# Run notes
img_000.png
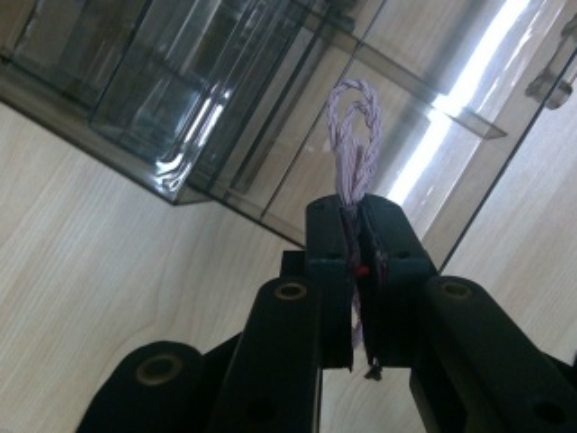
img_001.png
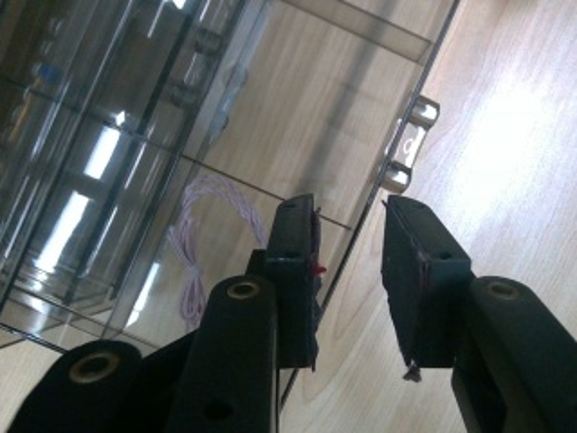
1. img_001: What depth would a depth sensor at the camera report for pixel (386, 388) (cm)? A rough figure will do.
21 cm.
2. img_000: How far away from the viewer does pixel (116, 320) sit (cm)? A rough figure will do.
25 cm.
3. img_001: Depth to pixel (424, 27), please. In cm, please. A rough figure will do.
21 cm.
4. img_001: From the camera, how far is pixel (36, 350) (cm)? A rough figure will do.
23 cm.
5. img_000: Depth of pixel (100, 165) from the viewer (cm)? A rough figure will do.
24 cm.
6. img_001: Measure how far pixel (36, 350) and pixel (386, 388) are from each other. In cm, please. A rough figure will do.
20 cm.
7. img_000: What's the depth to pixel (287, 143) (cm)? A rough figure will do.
23 cm.
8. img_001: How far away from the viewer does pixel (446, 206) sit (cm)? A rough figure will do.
21 cm.
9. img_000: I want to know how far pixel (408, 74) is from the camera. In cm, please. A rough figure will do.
22 cm.
